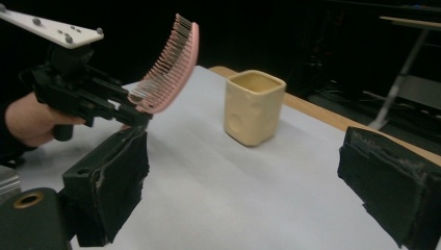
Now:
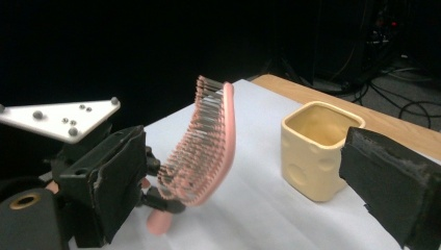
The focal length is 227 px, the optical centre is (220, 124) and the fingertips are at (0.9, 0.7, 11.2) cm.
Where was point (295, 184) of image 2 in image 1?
[233, 133]
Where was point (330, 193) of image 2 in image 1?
[258, 137]
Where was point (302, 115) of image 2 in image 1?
[243, 79]
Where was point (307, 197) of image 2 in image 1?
[241, 143]
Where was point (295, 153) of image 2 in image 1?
[235, 103]
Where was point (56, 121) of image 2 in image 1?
[53, 30]
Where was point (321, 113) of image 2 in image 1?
[258, 80]
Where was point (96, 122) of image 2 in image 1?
[85, 40]
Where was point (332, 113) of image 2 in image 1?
[265, 79]
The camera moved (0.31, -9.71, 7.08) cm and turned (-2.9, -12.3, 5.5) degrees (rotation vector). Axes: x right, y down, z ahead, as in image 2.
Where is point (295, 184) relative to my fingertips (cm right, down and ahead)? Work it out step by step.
In image 1: (233, 133)
Lens distortion: small
Without the rotation = (233, 133) rotated by (2.9, 12.3, -5.5) degrees = (283, 118)
Shift in y = 118 - 184 = -66 px
Pixels from centre = 118 - 124 = -6 px
Depth = (focal length * move down - pixels from centre * move ahead) / shift = (227 * (-9.71) - (-6) * 7.08) / (-66) = (-2204.17 - (-42.48)) / (-66) = -2161.69 / (-66) = 32.8 cm
Right of the camera ≈ 11.0 cm
Down from the camera ≈ 8.7 cm
Offset = (right, down, depth) - fingertips = (11.0, 8.7, 32.8) - (0.9, 0.7, 11.2) = (10.1, 8.0, 21.6) cm
If I closed now, would that point be between the fingertips? no
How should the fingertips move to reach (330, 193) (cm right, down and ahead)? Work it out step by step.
In image 1: (258, 137)
Lens distortion: small
Without the rotation = (258, 137) rotated by (2.9, 12.3, -5.5) degrees = (311, 120)
Shift in y = 120 - 193 = -73 px
Pixels from centre = 120 - 124 = -4 px
Depth = (focal length * move down - pixels from centre * move ahead) / shift = (227 * (-9.71) - (-4) * 7.08) / (-73) = (-2204.17 - (-28.32)) / (-73) = -2175.85 / (-73) = 29.8 cm
Right of the camera = (x - centre x) * depth / focal length = (330 - 220) * 29.8 / 227 = 14.4 cm
Down from the camera = (y - centre y) * depth / focal length = (193 - 124) * 29.8 / 227 = 9.1 cm
Offset = (right, down, depth) - fingertips = (14.4, 9.1, 29.8) - (0.9, 0.7, 11.2) = (13.5, 8.4, 18.6) cm
If I closed now, would that point be between the fingertips? no
